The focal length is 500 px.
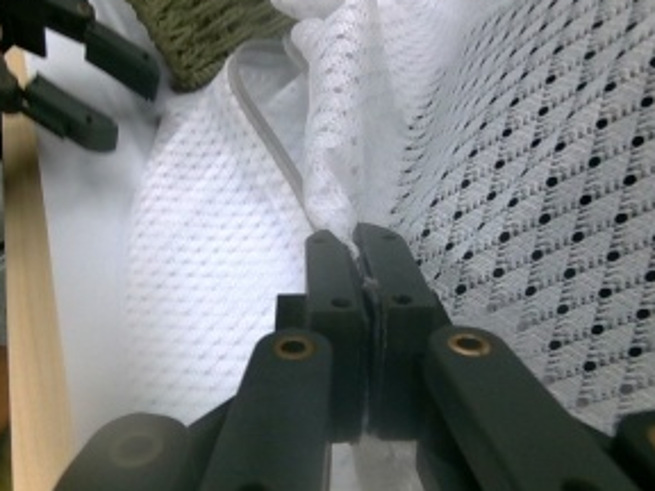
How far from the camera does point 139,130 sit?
0.872ft

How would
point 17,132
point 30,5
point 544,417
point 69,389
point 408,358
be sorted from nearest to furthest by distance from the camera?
point 544,417 < point 408,358 < point 69,389 < point 30,5 < point 17,132

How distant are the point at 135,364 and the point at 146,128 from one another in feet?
0.457

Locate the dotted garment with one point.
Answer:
[624,171]

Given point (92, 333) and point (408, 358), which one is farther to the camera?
point (92, 333)

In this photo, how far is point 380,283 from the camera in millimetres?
86

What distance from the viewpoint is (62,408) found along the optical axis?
203 millimetres

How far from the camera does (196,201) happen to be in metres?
0.210

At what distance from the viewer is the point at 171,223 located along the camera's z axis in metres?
0.209

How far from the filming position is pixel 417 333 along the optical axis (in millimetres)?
80

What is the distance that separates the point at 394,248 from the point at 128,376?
12.9 centimetres

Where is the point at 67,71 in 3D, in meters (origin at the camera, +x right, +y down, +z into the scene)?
(-0.179, -0.120, 0.327)

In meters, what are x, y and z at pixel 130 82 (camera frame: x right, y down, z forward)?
(-0.101, -0.084, 0.247)

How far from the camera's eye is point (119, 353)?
0.617ft

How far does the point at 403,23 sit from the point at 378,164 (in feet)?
0.209

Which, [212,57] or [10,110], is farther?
[212,57]

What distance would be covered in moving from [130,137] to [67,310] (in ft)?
0.343

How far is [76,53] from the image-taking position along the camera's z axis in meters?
0.336
